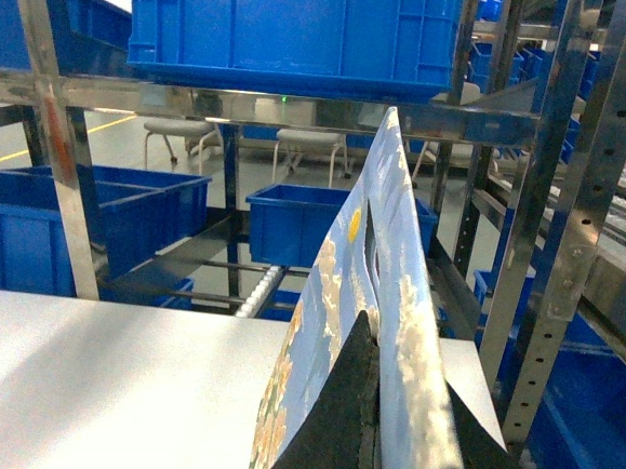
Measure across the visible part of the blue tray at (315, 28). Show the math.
Actual span ≈ 39.7 cm
Edge pixels: (133, 28), (457, 28)
Apparent span = 457 − 133 = 324 px
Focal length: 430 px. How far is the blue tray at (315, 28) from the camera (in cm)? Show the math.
Depth = focal length × actual span ÷ apparent span = 430 × 39.7 ÷ 324 = 52.7 cm
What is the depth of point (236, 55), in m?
0.53
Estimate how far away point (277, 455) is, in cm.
15.6
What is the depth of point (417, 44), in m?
0.52
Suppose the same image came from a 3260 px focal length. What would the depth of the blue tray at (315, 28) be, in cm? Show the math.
Depth = focal length × actual span ÷ apparent span = 3260 × 39.7 ÷ 324 = 399.5 cm
